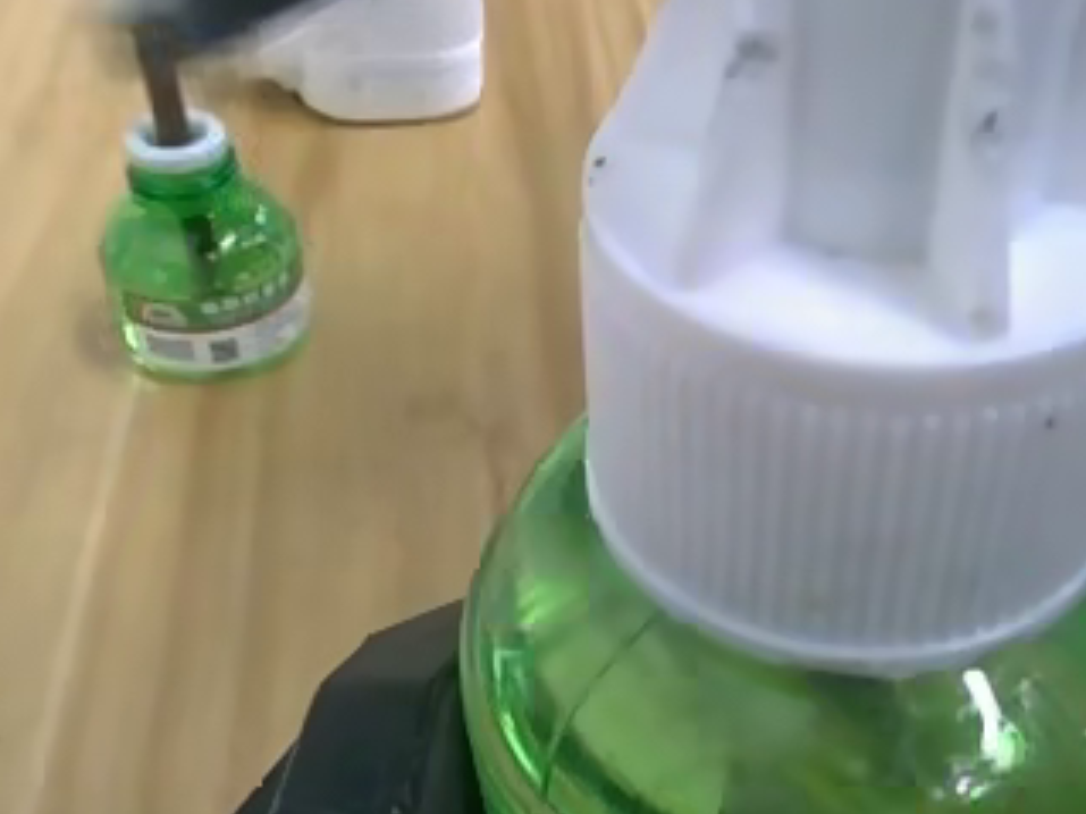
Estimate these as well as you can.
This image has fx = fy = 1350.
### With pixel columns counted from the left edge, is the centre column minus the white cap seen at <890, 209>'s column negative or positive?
negative

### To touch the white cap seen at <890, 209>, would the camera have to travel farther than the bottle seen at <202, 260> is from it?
no

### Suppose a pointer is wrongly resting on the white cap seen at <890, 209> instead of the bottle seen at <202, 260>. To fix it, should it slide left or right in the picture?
left

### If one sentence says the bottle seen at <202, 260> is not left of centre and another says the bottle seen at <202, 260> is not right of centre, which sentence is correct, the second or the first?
the second

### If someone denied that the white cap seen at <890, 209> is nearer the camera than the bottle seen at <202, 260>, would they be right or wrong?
wrong

